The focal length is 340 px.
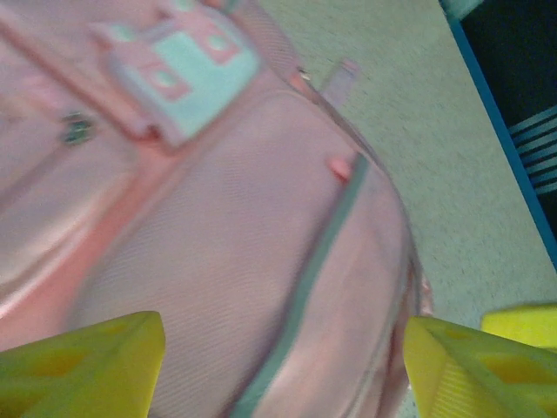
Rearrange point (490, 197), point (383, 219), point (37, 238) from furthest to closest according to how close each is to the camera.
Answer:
point (490, 197), point (383, 219), point (37, 238)

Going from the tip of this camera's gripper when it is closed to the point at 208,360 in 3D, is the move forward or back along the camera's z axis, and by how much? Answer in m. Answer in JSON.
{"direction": "forward", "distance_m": 0.060}

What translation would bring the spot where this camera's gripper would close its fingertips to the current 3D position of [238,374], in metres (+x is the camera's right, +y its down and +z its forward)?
(-0.020, 0.043, 0.065)

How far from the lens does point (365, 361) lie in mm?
202

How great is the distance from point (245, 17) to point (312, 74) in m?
0.111

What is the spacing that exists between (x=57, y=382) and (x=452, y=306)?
1.349 ft

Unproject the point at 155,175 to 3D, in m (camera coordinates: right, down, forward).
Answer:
(-0.064, -0.017, 0.175)

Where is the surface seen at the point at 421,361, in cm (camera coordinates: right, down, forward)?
(3.5, 3.8, 8.3)

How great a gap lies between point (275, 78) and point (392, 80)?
0.266 m

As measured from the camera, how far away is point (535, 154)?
0.550 metres

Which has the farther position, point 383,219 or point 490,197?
point 490,197

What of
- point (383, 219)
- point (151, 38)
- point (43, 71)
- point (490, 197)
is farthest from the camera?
point (490, 197)

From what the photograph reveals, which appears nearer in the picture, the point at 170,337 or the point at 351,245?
the point at 170,337

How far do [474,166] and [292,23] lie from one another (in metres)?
0.322

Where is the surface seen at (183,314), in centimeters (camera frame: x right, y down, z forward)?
(-4.4, 4.9, 15.4)

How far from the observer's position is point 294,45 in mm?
393

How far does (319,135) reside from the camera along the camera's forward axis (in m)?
0.252

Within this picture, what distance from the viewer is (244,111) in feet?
0.742

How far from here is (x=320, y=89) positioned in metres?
0.394

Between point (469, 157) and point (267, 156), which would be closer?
point (267, 156)

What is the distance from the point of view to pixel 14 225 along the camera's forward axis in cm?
13.9

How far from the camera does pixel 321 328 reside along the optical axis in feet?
0.625

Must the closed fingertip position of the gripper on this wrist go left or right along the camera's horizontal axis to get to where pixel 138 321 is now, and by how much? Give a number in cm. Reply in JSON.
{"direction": "left", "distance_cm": 3.6}

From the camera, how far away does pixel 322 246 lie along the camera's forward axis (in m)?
0.212

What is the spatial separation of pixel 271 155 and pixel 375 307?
0.392ft

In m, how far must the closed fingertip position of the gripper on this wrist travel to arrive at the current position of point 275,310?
0.089

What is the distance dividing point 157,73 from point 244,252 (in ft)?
0.381
